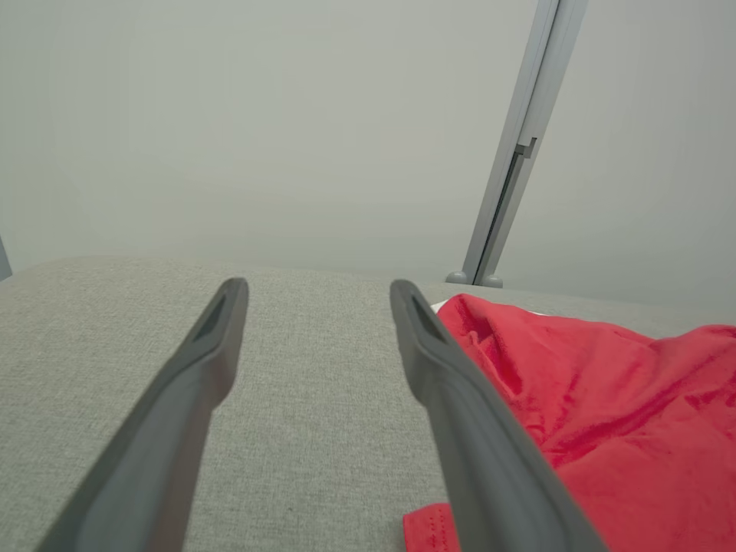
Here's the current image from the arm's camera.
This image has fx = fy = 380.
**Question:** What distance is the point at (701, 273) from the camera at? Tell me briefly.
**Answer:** It's roughly 76.0 centimeters from the lens.

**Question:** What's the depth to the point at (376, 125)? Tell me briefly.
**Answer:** Maybe 60.7 centimeters.

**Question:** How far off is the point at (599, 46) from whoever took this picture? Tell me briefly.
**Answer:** I'd say 56.6 centimeters.

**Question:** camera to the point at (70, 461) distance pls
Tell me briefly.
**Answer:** Roughly 18.6 centimeters from the viewpoint.

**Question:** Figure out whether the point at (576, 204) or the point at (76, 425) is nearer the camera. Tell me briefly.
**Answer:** It looks like the point at (76, 425) is nearer.

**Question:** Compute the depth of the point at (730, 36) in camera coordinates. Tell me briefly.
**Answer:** Its depth is about 56.3 centimeters.

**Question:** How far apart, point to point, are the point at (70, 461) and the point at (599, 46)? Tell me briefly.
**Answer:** Approximately 77.1 centimeters.

